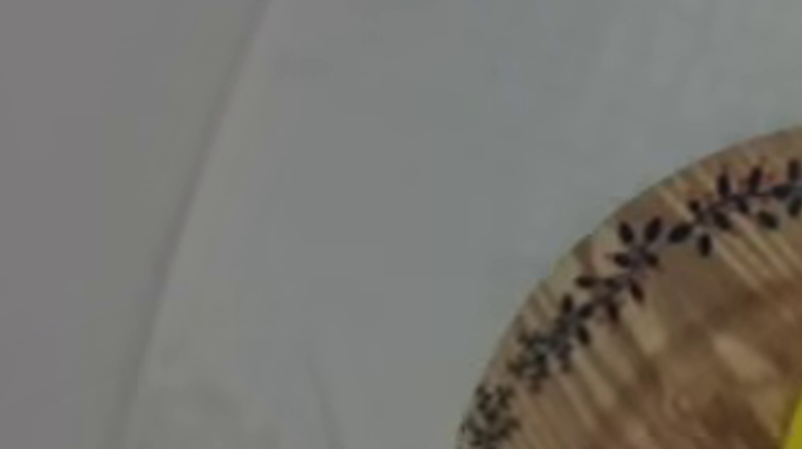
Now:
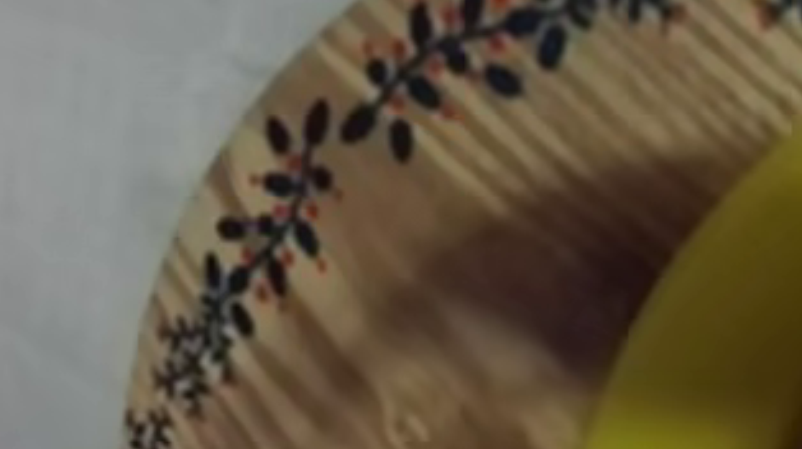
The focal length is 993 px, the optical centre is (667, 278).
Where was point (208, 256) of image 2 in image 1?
[565, 296]
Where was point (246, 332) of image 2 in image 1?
[584, 342]
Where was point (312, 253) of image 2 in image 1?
[639, 300]
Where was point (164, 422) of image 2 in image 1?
[508, 393]
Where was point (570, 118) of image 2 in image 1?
[801, 242]
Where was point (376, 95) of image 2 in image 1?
[692, 219]
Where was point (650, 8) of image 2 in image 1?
out of view
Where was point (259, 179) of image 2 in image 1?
[610, 256]
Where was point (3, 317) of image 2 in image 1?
[358, 328]
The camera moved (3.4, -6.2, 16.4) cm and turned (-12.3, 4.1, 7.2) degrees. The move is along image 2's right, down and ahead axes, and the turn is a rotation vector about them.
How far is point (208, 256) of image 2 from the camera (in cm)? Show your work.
In image 1: (565, 296)
Lens distortion: too large to triangulate
Depth ≈ 20.6 cm
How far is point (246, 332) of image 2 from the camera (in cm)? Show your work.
In image 1: (584, 342)
Lens distortion: too large to triangulate
Depth ≈ 20.6 cm
